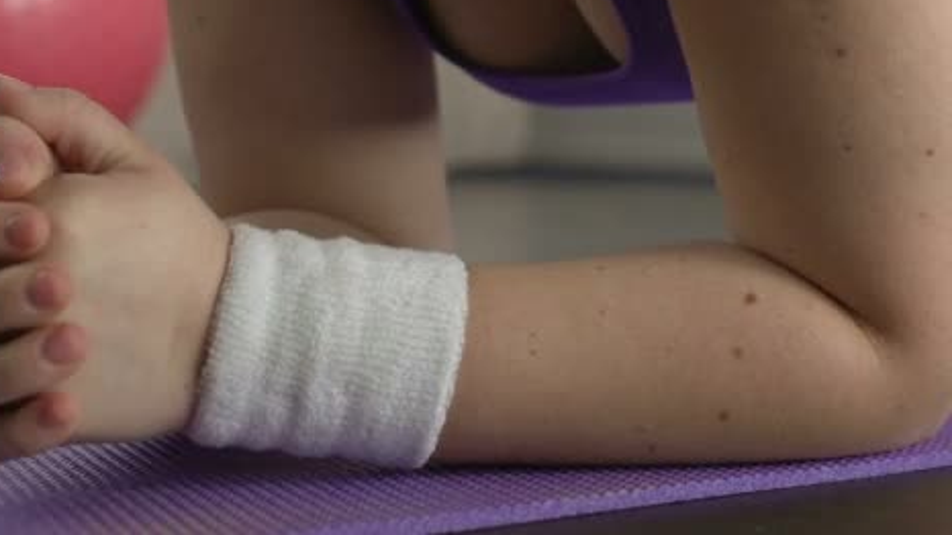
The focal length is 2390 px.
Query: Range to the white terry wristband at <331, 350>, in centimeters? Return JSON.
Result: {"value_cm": 71.2}
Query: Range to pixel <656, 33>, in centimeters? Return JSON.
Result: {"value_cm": 89.2}
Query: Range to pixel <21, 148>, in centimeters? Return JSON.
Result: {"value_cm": 69.0}
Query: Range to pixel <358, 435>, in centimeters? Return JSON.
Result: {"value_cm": 72.0}
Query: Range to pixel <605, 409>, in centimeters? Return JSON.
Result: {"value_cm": 74.1}
